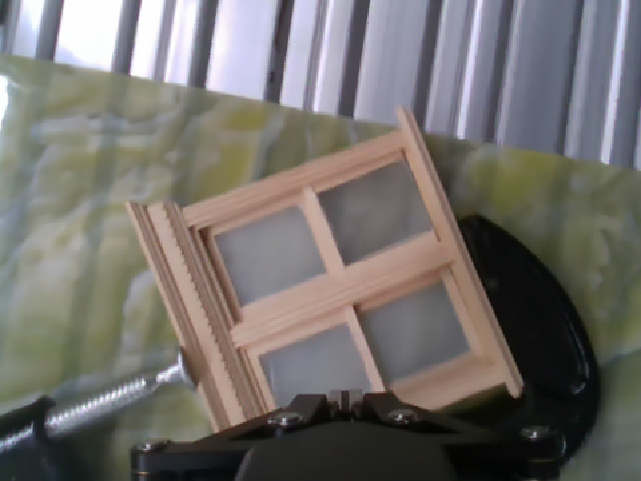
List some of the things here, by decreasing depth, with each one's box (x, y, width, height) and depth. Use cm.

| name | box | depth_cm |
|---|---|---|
| black plastic object | [459, 215, 142, 245] | 30.2 |
| wooden miniature window | [128, 111, 393, 318] | 30.1 |

